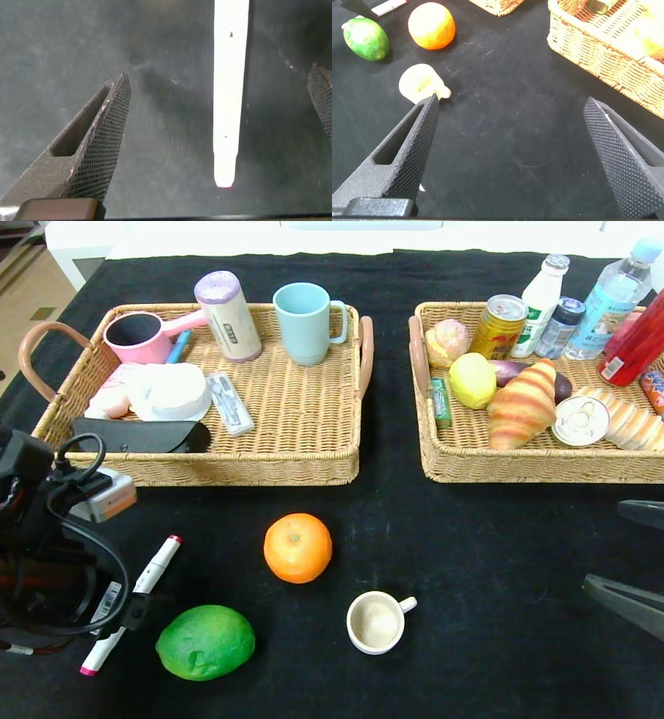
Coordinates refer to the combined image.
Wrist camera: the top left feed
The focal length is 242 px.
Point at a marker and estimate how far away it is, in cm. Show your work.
Position in the image: (230, 64)
Opposite edges: (213, 69), (244, 70)
Span in the image = sqrt((244 - 213)**2 + (70 - 69)**2) = 31 px
Actual span ~ 1.7 cm
Distance = focal length * actual span / span in the image = 242 * 1.7 / 31 = 13.3 cm
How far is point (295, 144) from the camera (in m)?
0.159
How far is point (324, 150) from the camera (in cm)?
16.1
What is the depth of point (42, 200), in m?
0.061
